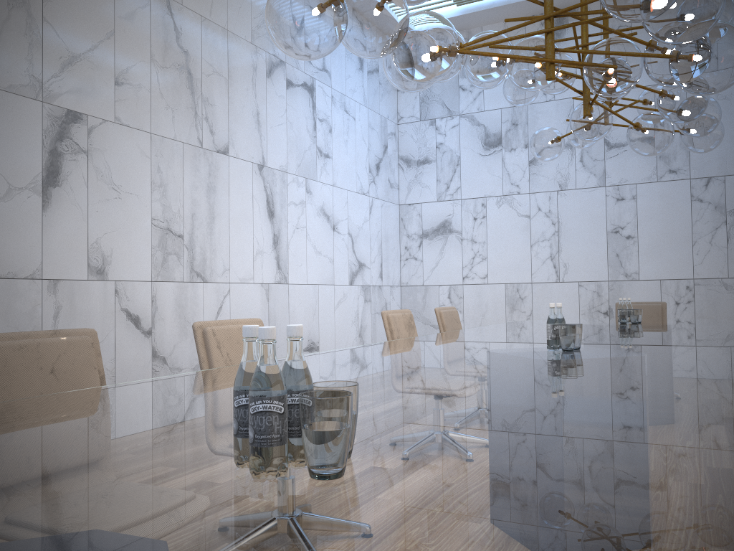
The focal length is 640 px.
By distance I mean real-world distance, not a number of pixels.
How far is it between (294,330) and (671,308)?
8079 millimetres

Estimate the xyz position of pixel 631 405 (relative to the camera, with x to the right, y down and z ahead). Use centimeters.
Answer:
(60, 29, 143)

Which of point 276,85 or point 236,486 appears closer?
point 236,486

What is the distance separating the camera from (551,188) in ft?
28.6

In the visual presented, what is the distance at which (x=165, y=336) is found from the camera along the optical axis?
17.8ft

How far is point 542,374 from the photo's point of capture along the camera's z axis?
2026 millimetres

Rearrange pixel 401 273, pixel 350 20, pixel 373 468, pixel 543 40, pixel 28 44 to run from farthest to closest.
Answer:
pixel 401 273 > pixel 28 44 > pixel 543 40 > pixel 350 20 > pixel 373 468

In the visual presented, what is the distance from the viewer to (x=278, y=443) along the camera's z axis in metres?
0.89

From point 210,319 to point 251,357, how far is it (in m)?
5.15

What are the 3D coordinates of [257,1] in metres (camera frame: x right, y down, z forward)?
(-1.16, -2.91, 6.74)

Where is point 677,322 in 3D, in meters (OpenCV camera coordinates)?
(2.62, 0.40, 5.35)

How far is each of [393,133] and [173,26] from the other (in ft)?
15.0

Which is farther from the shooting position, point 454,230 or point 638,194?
point 454,230

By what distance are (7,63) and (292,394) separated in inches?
171

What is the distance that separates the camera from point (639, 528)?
69cm

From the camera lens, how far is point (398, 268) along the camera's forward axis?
31.9 feet

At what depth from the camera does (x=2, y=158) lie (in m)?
4.21

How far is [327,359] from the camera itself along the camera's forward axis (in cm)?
261

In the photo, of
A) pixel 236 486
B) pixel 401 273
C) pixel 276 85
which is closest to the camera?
pixel 236 486

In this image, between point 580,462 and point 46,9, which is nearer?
point 580,462

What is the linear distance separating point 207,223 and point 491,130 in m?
4.85

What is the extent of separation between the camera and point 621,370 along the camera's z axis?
209cm

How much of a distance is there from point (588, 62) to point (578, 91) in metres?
0.99
